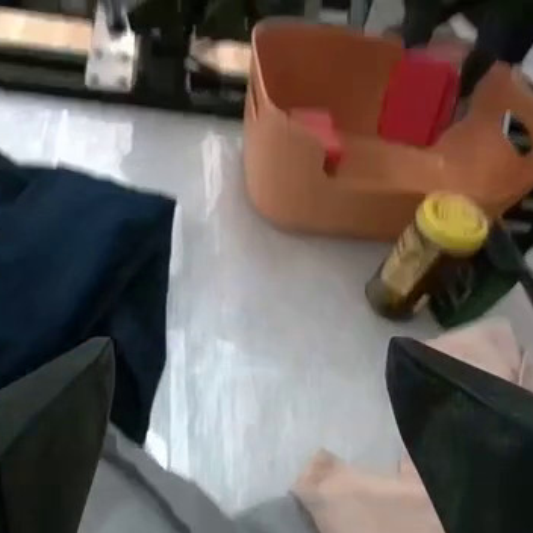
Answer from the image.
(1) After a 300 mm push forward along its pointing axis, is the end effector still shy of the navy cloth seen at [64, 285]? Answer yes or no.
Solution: No.
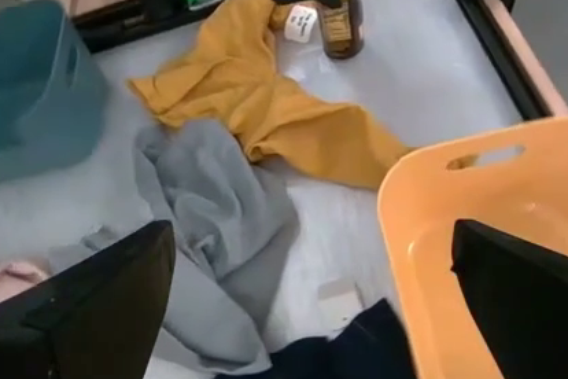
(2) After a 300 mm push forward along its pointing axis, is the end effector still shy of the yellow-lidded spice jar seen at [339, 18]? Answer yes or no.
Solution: Yes.
